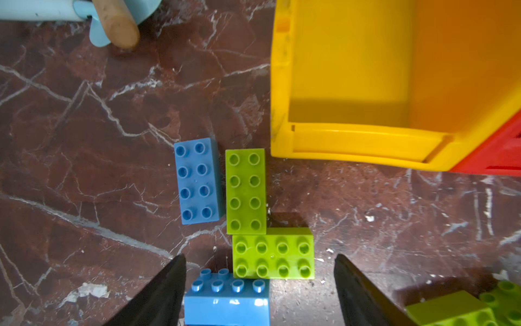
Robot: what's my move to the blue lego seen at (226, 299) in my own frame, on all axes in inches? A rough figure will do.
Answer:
left by 1 inch, down by 2 inches and forward by 1 inch
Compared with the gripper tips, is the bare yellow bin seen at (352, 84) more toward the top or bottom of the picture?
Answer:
top
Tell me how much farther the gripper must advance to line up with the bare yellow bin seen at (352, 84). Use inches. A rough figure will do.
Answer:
4 inches
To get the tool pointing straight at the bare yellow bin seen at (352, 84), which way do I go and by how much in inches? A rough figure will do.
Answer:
right by 3 inches and up by 3 inches
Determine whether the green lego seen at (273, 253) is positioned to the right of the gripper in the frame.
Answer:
yes
